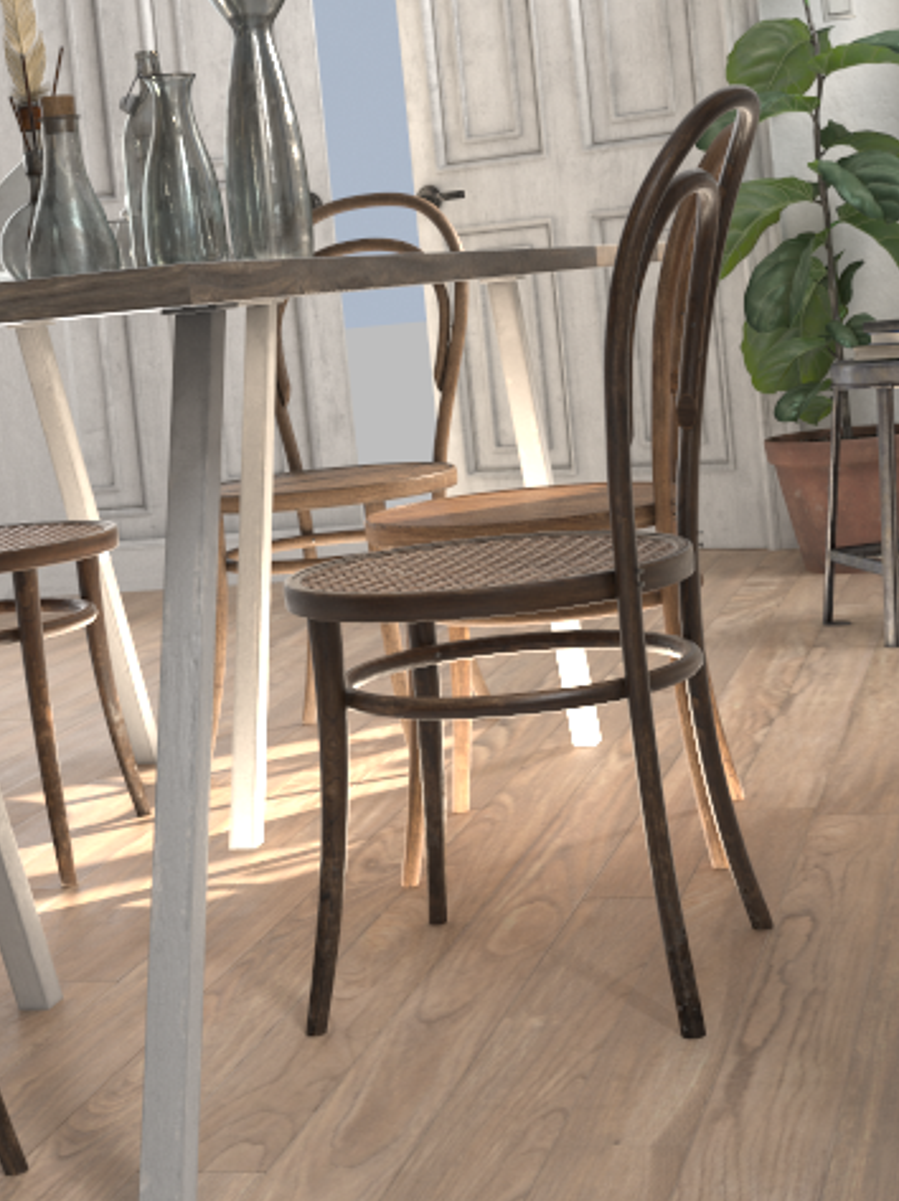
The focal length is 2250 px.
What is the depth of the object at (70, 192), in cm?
245.7
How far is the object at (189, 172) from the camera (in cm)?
277.0
